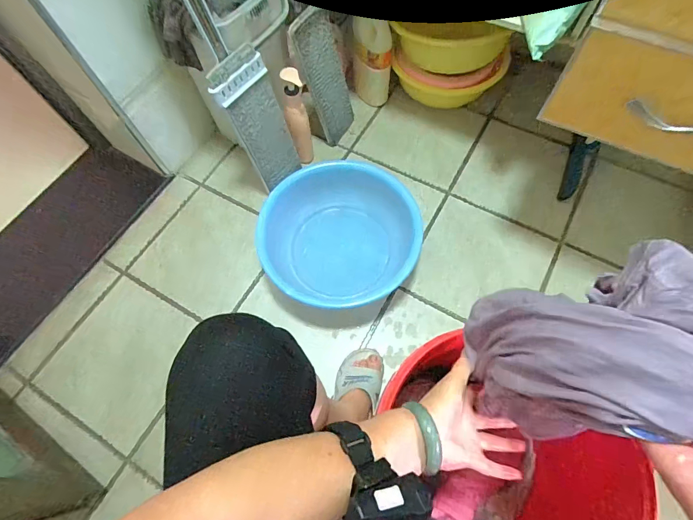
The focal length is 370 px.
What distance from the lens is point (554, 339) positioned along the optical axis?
275mm

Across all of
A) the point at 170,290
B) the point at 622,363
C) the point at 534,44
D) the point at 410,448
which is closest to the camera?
the point at 622,363

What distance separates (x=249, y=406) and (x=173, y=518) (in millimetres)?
161

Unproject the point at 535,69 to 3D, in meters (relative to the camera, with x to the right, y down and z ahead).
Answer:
(0.498, -0.503, 0.967)

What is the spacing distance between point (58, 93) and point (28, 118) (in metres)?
0.101

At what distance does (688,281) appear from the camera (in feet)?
0.775

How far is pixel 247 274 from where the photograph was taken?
3.061ft

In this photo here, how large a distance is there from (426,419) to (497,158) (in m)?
0.850

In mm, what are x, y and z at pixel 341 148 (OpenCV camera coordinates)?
(-13, -317, 1046)

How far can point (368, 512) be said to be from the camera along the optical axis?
0.266m

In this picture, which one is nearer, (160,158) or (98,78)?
(98,78)

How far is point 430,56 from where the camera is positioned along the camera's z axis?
0.985m

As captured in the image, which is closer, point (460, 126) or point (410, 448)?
point (410, 448)

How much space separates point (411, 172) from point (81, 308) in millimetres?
886

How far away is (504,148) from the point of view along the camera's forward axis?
1021 millimetres

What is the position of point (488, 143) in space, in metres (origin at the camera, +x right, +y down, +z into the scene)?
(0.398, -0.325, 1.027)

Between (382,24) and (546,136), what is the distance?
0.538 meters

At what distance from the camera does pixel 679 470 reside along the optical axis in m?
0.213

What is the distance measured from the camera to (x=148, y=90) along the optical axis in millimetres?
875

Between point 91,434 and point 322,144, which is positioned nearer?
point 91,434

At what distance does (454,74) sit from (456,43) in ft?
0.243

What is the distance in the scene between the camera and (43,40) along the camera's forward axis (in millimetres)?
826

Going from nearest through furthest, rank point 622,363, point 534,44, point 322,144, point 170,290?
point 622,363
point 534,44
point 170,290
point 322,144
